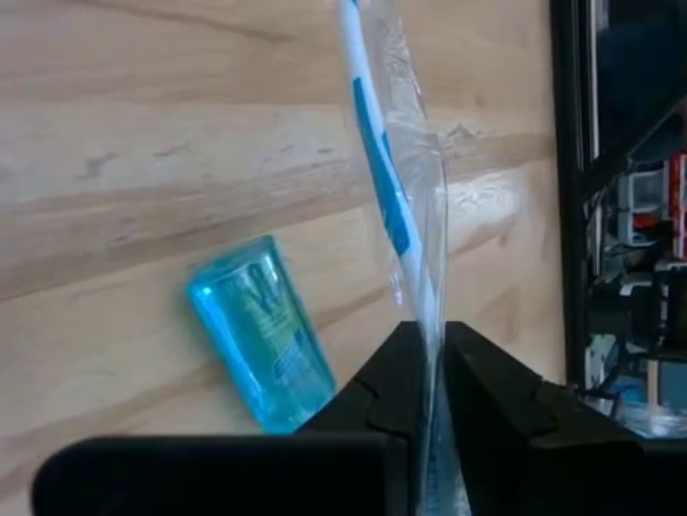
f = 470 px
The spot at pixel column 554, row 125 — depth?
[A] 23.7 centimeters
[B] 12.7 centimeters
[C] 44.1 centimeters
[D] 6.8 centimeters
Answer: [C] 44.1 centimeters
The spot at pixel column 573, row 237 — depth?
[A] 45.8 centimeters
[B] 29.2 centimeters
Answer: [A] 45.8 centimeters
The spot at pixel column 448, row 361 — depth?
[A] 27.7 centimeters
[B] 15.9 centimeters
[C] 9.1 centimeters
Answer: [C] 9.1 centimeters
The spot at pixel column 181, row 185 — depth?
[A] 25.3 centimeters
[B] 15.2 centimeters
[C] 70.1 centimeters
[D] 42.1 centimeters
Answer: [B] 15.2 centimeters
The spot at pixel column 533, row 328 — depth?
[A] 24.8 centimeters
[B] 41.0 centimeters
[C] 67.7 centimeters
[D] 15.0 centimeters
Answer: [B] 41.0 centimeters
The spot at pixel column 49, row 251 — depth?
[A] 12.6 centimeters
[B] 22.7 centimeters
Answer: [A] 12.6 centimeters
